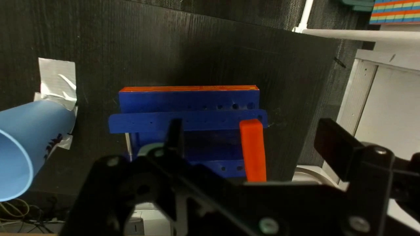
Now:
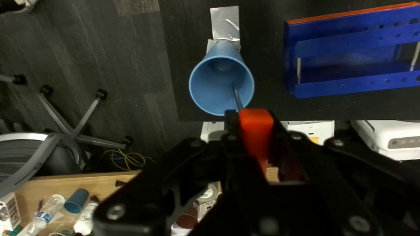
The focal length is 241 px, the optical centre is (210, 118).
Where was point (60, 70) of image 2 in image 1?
out of view
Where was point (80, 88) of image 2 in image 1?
out of view
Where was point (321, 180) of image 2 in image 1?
on the gripper
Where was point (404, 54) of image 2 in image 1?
hidden
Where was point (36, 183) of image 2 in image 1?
out of view
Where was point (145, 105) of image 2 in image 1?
hidden
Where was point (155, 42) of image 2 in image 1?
hidden
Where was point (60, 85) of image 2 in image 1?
out of view
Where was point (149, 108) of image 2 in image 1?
hidden
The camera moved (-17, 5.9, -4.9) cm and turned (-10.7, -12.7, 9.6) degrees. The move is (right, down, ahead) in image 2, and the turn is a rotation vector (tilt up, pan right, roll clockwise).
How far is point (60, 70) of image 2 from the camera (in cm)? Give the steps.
Same point in image 1: out of view, so can't triangulate
Depth by eye ≈ 164.2 cm
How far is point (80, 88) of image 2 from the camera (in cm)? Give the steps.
Same point in image 1: out of view, so can't triangulate
Depth by eye ≈ 169.3 cm
